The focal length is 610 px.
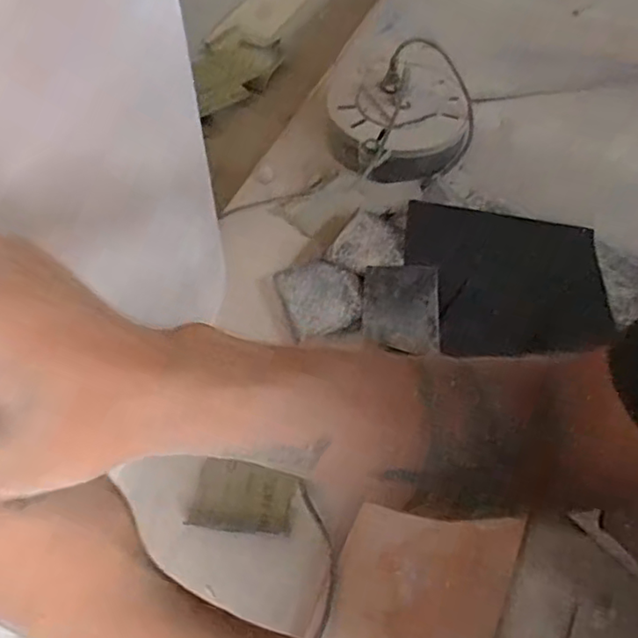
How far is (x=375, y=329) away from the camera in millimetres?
771

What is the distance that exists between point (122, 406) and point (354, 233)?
2.140 feet

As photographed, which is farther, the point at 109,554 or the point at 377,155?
the point at 377,155

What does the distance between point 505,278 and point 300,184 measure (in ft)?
1.112

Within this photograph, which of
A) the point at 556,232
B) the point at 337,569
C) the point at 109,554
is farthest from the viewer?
the point at 556,232

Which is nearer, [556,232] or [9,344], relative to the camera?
[9,344]

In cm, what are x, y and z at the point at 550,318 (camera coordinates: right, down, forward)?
(30.8, -0.1, 81.0)

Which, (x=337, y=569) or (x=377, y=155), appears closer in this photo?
(x=337, y=569)

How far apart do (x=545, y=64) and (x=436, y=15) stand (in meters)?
0.234

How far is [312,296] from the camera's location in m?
0.793

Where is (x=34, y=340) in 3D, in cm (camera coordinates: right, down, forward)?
(-9.8, 0.7, 21.1)

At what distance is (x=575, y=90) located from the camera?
1077 millimetres

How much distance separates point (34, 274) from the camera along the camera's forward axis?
227mm

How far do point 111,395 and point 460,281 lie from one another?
66.4 cm

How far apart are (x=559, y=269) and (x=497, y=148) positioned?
0.939ft

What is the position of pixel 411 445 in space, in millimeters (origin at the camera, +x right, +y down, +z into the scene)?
(47, 64, 307)

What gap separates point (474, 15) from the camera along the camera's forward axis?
120.2 centimetres

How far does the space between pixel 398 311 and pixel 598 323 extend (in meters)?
0.269

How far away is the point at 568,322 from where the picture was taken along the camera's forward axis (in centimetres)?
81.0

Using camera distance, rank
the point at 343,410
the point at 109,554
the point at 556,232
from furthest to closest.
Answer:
the point at 556,232, the point at 343,410, the point at 109,554

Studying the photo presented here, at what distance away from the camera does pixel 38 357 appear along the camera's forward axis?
0.685 feet

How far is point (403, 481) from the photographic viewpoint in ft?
1.027

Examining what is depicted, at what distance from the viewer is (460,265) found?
2.733 ft
